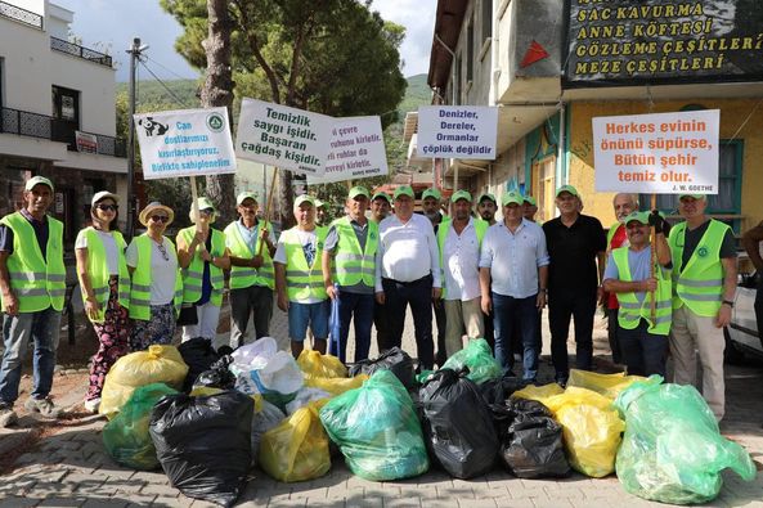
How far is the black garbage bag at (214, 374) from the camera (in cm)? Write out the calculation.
Edge pixels: (194, 382), (235, 381)
Real size ~ 29.3 cm
Apparent size = sqrt((235 - 194)**2 + (382 - 381)**2) = 41 px
Focal length ~ 660 px
Distance from the camera = focal length * real size / apparent size = 660 * 29.3 / 41 = 471.7 cm
